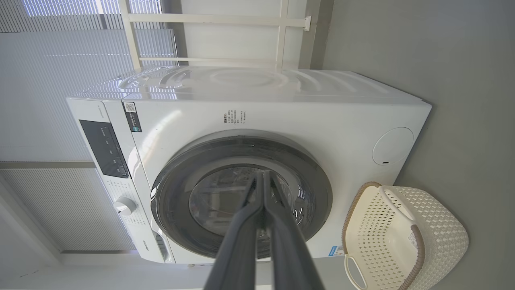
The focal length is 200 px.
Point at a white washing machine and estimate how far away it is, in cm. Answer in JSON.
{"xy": [188, 127], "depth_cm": 40.2}
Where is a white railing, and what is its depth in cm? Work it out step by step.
Position in the image: (281, 21)
Endpoints: (126, 34), (285, 34)
Apparent span = 285 - 126 = 159 px
True span ≈ 76.0 cm
Distance from the camera = focal length × true span / apparent span = 200 × 76.0 / 159 = 95.6 cm
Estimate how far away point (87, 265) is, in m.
1.65
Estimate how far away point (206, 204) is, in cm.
54.7
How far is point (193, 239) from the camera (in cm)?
54.8
